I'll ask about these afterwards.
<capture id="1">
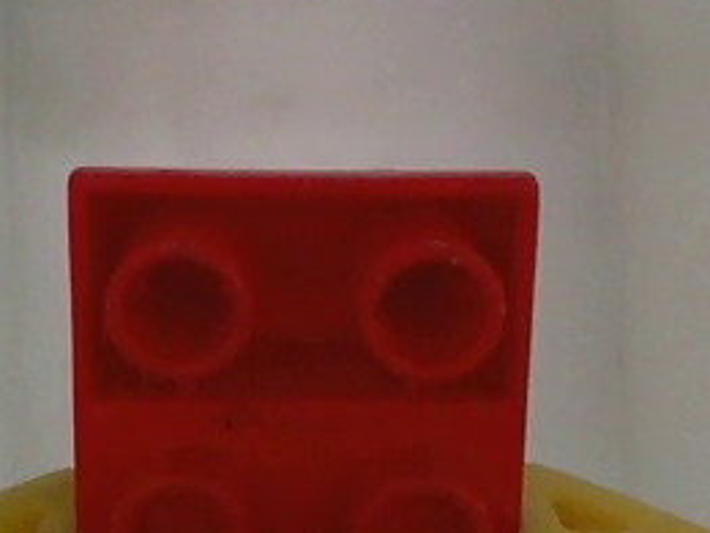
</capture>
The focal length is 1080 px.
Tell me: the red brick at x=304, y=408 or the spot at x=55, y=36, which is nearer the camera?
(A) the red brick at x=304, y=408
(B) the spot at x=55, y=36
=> (A)
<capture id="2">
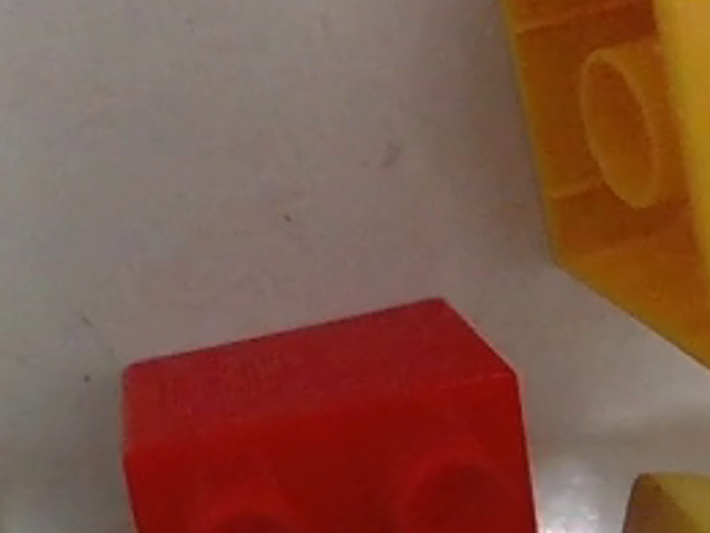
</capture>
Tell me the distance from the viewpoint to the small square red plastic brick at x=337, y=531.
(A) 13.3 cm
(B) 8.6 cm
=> (B)
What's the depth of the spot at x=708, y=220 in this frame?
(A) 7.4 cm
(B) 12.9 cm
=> (A)
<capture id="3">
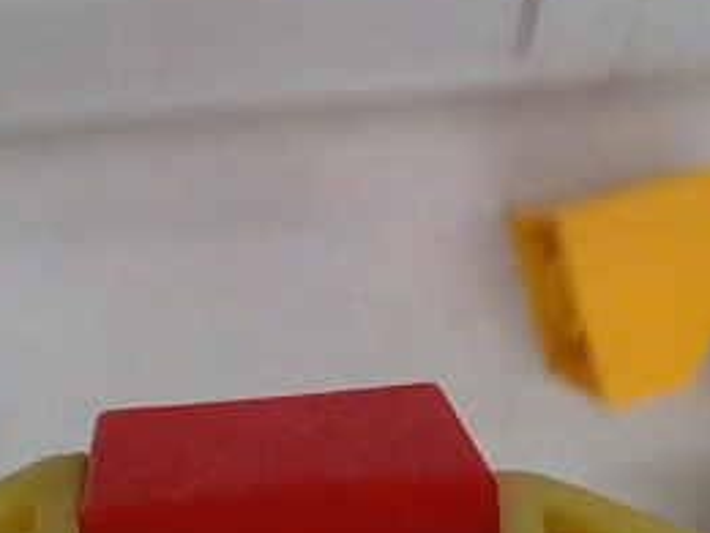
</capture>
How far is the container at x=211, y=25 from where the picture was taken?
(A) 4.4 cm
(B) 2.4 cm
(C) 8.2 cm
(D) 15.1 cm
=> (D)
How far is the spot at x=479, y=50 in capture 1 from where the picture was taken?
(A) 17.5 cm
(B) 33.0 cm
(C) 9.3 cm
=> (A)
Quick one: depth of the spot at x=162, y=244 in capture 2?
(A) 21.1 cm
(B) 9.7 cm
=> (B)
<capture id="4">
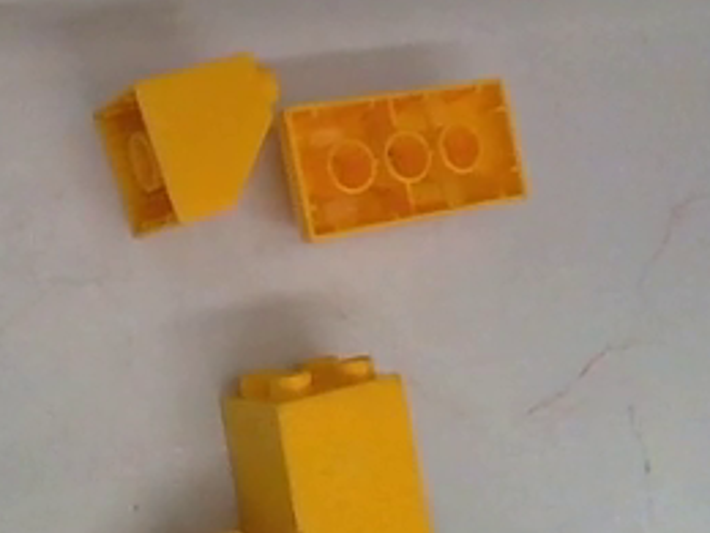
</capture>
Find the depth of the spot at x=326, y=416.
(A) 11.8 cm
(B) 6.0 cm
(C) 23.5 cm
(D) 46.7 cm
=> (C)
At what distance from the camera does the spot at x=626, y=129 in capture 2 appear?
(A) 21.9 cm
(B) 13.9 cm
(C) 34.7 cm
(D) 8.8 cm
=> (D)
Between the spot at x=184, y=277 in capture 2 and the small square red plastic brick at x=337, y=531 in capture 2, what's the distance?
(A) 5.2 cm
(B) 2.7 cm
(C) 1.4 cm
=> (B)
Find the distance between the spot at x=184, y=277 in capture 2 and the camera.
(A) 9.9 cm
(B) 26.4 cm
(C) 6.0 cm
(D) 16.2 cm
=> (A)
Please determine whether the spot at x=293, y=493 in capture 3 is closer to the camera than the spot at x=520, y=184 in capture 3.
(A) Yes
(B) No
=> (A)
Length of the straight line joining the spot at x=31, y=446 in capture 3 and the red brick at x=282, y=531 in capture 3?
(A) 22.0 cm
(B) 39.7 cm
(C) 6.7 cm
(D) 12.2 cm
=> (D)
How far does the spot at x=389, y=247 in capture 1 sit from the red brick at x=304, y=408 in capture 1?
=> 1.2 cm
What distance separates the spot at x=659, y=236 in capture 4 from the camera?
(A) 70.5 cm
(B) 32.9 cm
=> (B)
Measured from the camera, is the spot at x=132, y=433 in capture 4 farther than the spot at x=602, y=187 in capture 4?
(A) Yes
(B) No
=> (B)
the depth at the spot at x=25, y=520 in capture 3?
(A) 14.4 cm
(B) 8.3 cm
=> (B)
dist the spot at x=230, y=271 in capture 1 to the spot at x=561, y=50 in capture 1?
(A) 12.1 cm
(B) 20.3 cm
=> (A)
